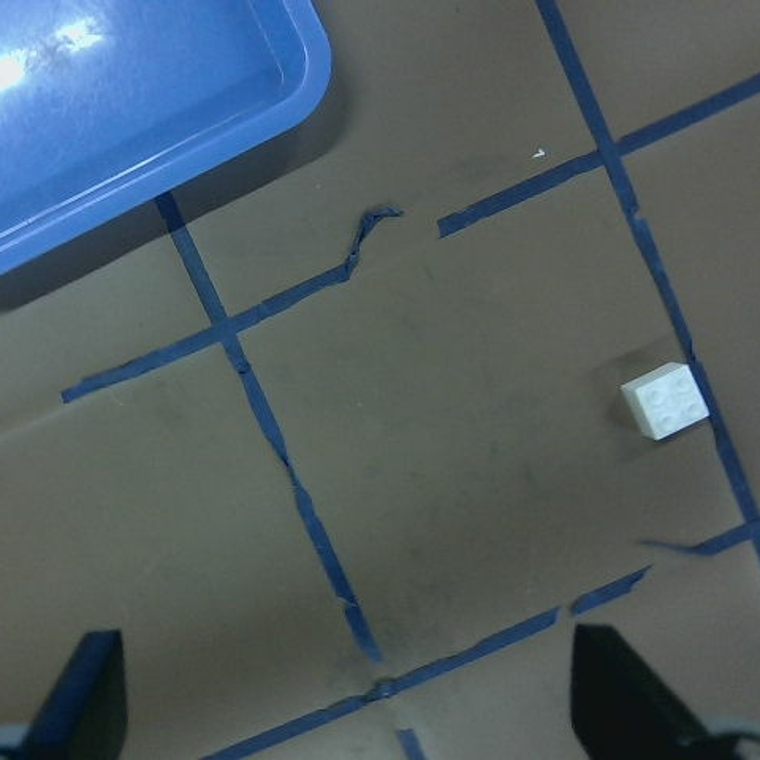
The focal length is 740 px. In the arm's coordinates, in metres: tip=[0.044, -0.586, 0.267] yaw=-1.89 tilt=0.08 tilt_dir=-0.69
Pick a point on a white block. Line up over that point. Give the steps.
White block: pixel (664, 396)
Where the gripper would land: (299, 461)
Offset right in the picture ~ 0.201 m
Offset up in the picture ~ 0.036 m
Picture right, in the arm's axes = (cos(yaw), sin(yaw)) = (cos(-1.89), sin(-1.89)) = (-0.314, -0.949)
Picture up, in the arm's axes = (-sin(yaw), cos(yaw)) = (0.949, -0.314)
Move = offset right * picture right + offset up * picture up = 0.201 * (-0.314, -0.949) + 0.036 * (0.949, -0.314) = (-0.029, -0.202) m
Target = tip + move = (0.044, -0.586) + (-0.029, -0.202) = (0.015, -0.788) m
Length of the move = sqrt((-0.029)**2 + (-0.202)**2) = 0.204 m
Lined up before moving (within 0.02 m)? 0.204 >= 0.02, so no
